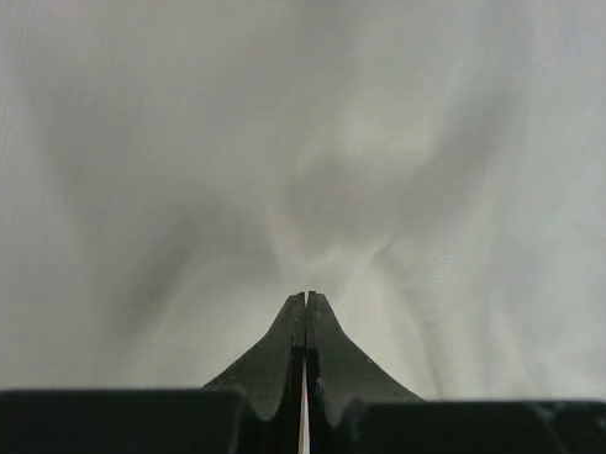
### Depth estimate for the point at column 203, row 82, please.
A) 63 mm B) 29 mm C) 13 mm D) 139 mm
D)

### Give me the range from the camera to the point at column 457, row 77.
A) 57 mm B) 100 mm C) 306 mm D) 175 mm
D)

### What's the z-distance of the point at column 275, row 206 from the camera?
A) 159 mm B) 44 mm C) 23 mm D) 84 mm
A)

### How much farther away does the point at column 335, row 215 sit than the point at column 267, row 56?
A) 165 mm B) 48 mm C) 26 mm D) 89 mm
C)

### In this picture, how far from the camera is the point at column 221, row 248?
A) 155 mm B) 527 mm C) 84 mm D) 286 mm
A)

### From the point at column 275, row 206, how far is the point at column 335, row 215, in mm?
23 mm

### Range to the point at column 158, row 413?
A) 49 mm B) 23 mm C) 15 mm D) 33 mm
D)

